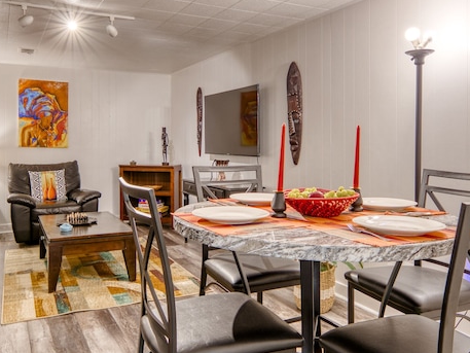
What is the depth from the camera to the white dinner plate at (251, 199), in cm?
198.9
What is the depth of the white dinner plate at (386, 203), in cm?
185.0
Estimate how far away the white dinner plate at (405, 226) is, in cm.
130.9
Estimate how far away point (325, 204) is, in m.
1.603
